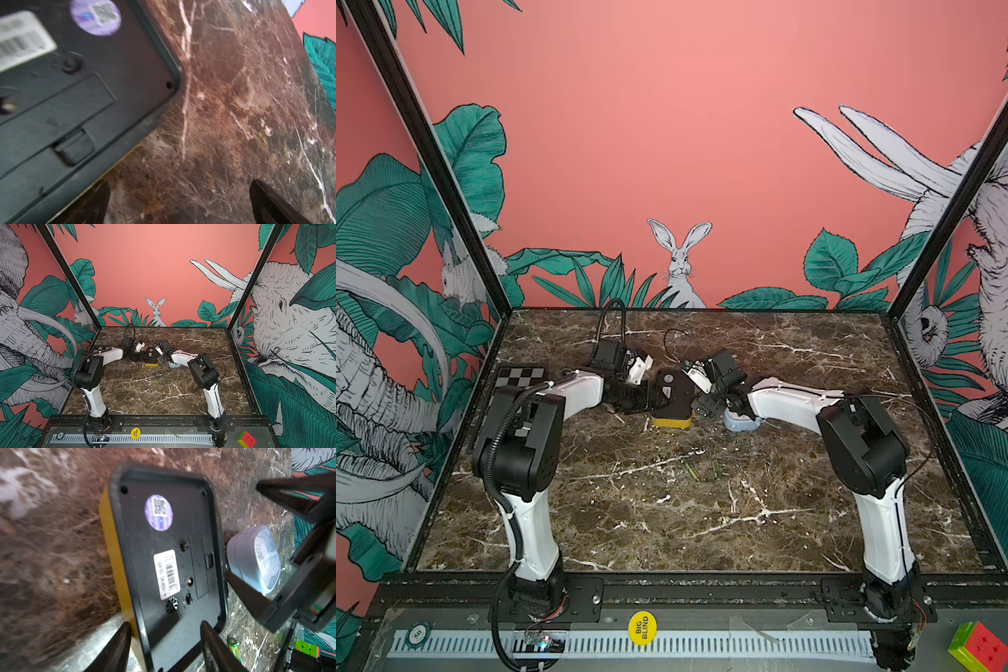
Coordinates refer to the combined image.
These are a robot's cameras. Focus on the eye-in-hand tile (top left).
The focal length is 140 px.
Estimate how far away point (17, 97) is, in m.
0.066
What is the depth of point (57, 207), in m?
0.065
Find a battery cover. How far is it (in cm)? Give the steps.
Pixel: (46, 125)
Endpoints: (32, 109), (54, 142)
Size in pixels = √((54 - 32)² + (142 - 109)²) = 40 px
True size ≈ 1.8 cm
Depth = focal length × true size / size in pixels = 140 × 1.8 / 40 = 6.3 cm
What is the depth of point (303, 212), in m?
0.199
